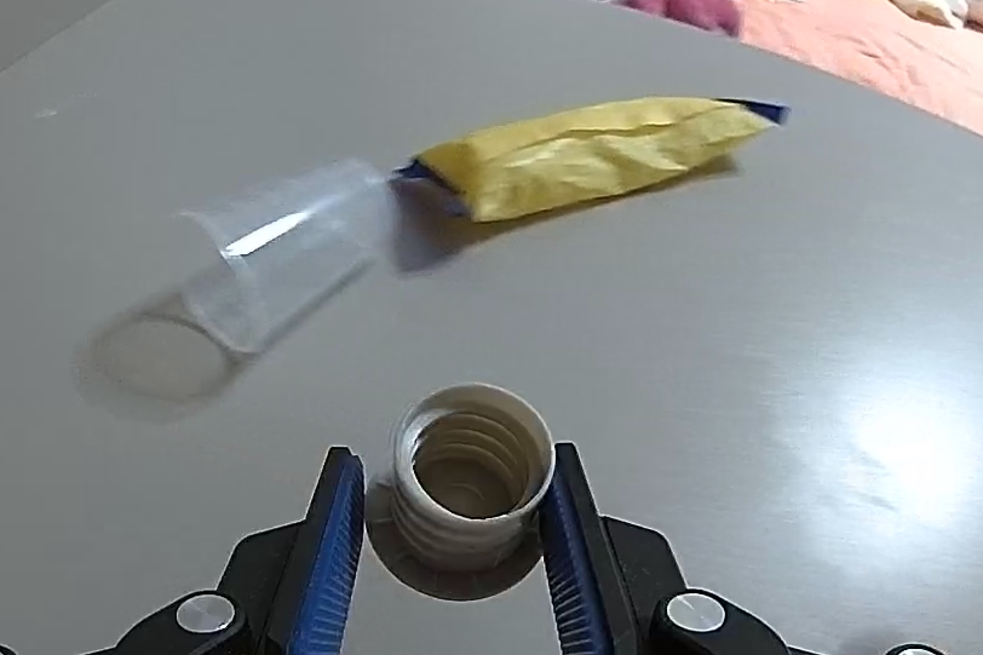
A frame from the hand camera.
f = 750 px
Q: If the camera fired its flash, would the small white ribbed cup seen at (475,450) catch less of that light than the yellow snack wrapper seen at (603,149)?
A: No
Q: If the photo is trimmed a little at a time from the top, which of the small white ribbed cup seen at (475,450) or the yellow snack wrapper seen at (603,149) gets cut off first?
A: The yellow snack wrapper
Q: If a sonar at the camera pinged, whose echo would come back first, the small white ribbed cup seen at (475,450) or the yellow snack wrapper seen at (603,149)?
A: The small white ribbed cup
